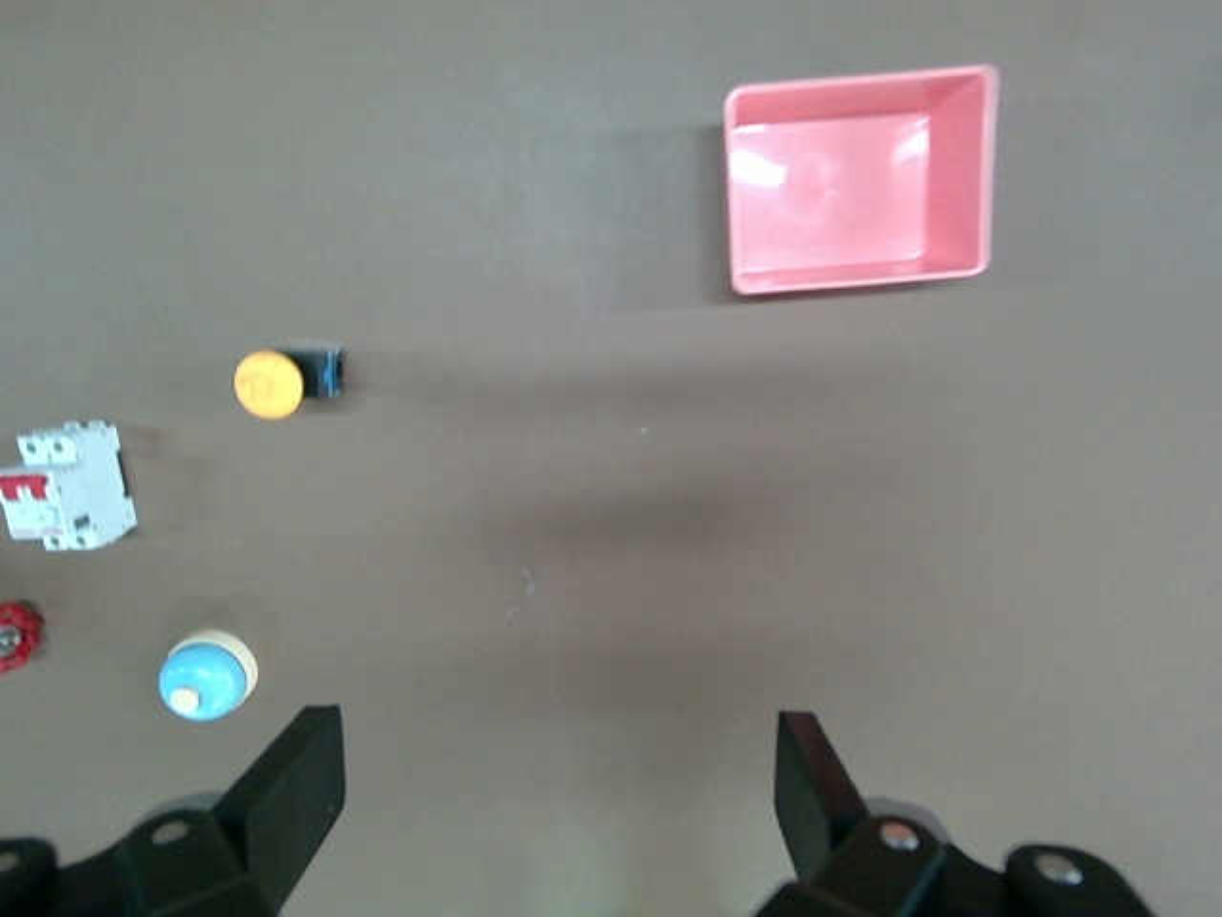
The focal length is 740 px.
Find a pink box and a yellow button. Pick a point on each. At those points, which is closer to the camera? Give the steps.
Pink box: pixel (860, 176), depth ≈ 47.5 cm
Yellow button: pixel (270, 383), depth ≈ 42.8 cm
Compare the depths: 42.8 < 47.5
Closer to the camera: yellow button
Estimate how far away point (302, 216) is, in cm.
47.8
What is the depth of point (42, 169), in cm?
46.9
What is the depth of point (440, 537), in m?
0.54
